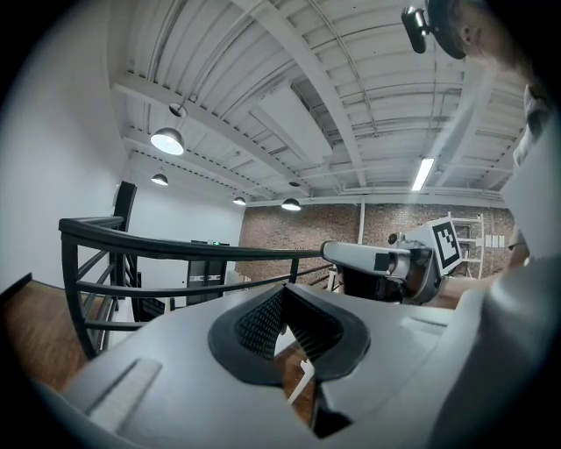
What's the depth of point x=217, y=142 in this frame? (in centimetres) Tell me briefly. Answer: Seen from the camera, point x=217, y=142 lies at a depth of 277.6 centimetres.
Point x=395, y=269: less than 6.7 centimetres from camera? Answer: No.
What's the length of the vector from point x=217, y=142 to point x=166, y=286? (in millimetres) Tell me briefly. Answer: The real-world distance between point x=217, y=142 and point x=166, y=286 is approximately 5620 millimetres.
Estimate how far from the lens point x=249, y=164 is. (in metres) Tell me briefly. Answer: Point x=249, y=164 has a depth from the camera of 3.745 metres.
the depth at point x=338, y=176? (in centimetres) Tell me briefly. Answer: From the viewpoint of this photo, point x=338, y=176 is 353.0 centimetres away.
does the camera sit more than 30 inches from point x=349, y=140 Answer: Yes.
